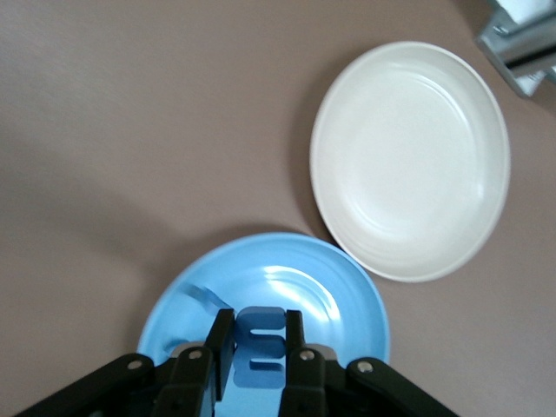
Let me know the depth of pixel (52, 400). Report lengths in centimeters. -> 9.9 centimeters.
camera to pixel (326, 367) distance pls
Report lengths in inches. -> 4.8 inches.
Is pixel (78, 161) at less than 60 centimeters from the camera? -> Yes.
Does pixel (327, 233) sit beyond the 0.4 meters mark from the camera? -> No.
